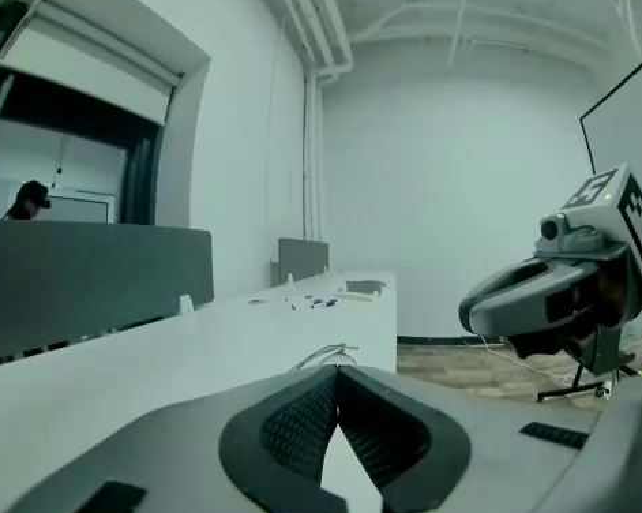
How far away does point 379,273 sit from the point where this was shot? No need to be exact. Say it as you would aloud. One hundred sixty centimetres
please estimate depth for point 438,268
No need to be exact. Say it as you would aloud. One hundred sixty-seven centimetres
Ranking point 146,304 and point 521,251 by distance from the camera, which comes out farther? Point 521,251
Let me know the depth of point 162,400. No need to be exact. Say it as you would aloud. Nineteen centimetres
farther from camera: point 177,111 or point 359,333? Point 177,111
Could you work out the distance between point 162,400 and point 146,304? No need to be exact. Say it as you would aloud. Thirty-six centimetres
